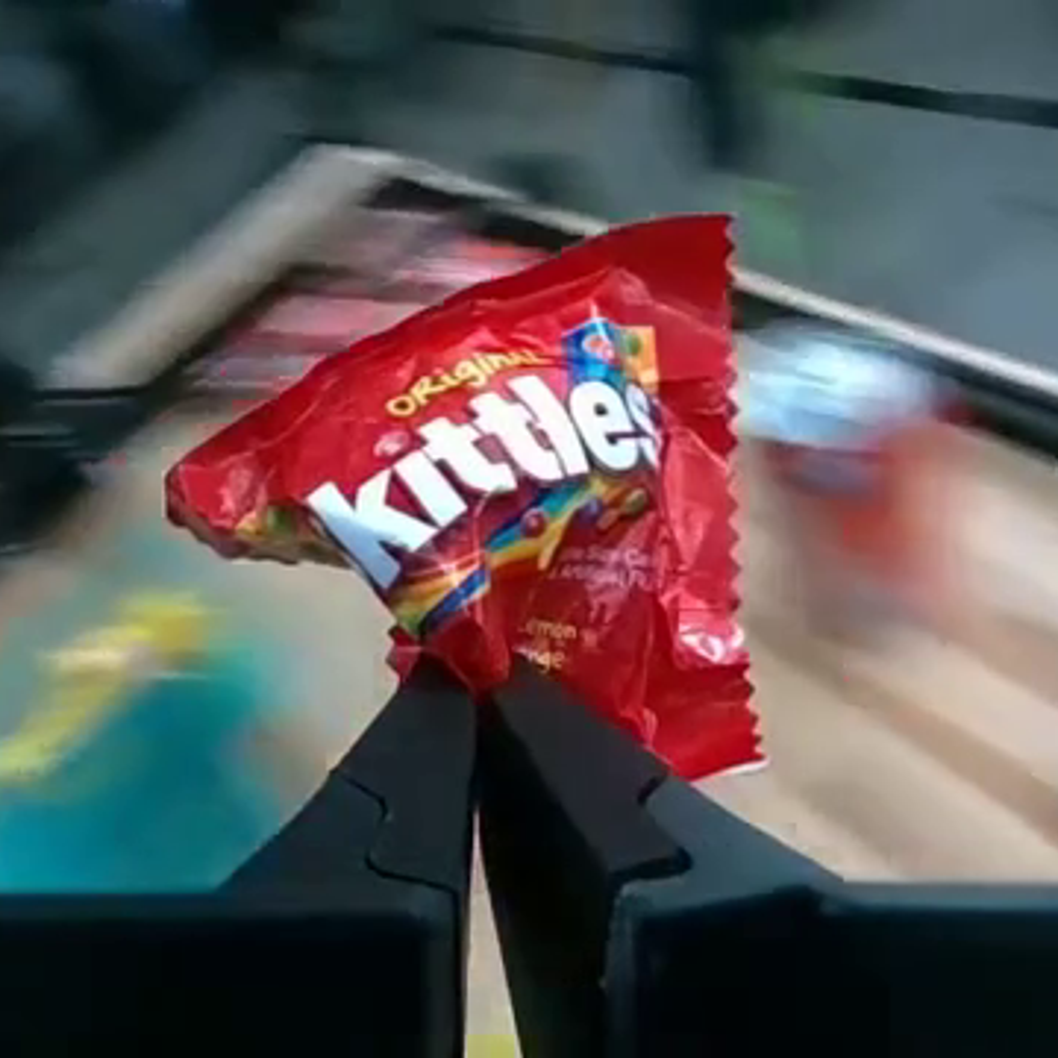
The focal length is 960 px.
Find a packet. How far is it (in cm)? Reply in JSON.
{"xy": [480, 465], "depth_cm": 10.1}
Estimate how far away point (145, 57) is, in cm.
323.6
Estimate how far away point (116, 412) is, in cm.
74.0
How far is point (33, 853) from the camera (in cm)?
44.9
